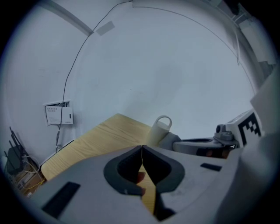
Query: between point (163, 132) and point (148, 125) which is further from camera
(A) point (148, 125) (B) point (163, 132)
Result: (A) point (148, 125)
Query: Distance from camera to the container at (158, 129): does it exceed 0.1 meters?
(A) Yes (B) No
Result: (A) Yes
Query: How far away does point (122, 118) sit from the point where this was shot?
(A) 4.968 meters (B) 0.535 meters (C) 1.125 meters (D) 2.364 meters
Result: (B) 0.535 meters
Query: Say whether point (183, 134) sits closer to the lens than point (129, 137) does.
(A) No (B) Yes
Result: (A) No
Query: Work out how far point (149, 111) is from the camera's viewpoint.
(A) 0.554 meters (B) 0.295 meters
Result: (A) 0.554 meters
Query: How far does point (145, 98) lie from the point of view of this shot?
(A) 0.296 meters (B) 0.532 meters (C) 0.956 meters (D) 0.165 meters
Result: (B) 0.532 meters
